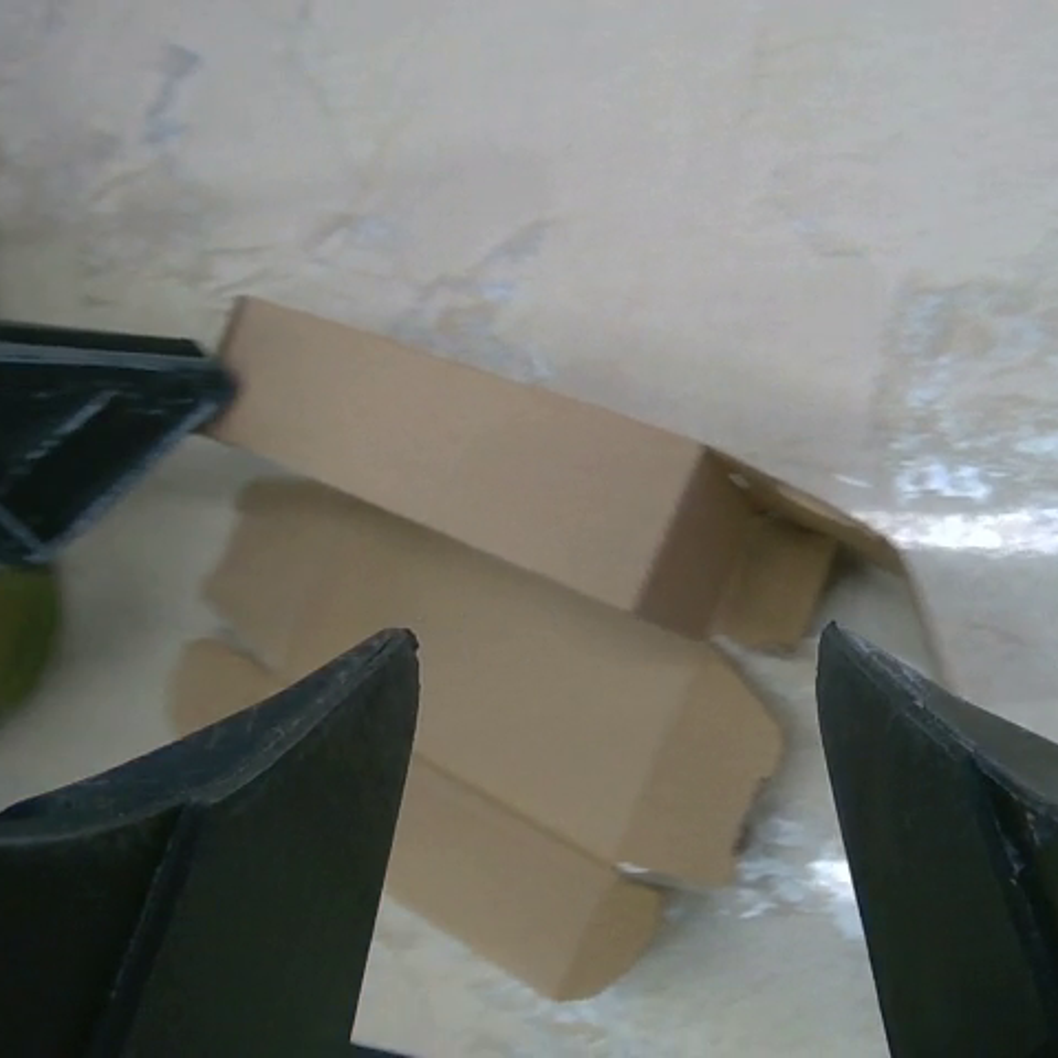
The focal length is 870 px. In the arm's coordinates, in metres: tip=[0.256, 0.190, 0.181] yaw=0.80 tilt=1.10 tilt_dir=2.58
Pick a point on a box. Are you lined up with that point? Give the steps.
Box: at (563, 545)
Where the gripper would land if lowered vertically: (799, 674)
Gap right in the image: about -0.045 m
Gap up in the image: about 0.032 m
Image right, in the arm's axes = (cos(yaw), sin(yaw)) = (cos(0.80), sin(0.80)) = (0.697, 0.717)
Image up, in the arm's axes = (-sin(yaw), cos(yaw)) = (-0.717, 0.697)
Move = gap right * image right + gap up * image up = -0.045 * (0.697, 0.717) + 0.032 * (-0.717, 0.697) = (-0.054, -0.010) m
Goal = tip + move = (0.256, 0.190) + (-0.054, -0.010) = (0.202, 0.180) m
Distance to move = sqrt((-0.054)^2 + (-0.010)^2) = 0.055 m
Lined up (within 0.02 m)? 0.055 >= 0.02, so no
